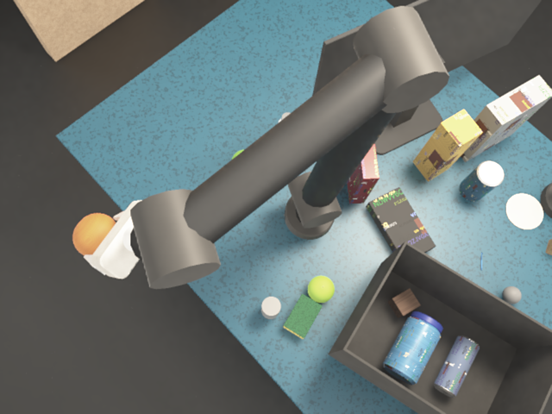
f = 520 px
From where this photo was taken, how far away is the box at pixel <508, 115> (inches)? 47 inches
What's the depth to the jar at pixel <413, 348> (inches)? 45 inches
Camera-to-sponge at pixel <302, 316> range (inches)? 48 inches
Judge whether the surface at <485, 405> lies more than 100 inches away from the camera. No
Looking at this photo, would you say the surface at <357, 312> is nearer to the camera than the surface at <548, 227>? Yes
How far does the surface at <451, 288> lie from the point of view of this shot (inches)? 45 inches
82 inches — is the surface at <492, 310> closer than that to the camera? Yes
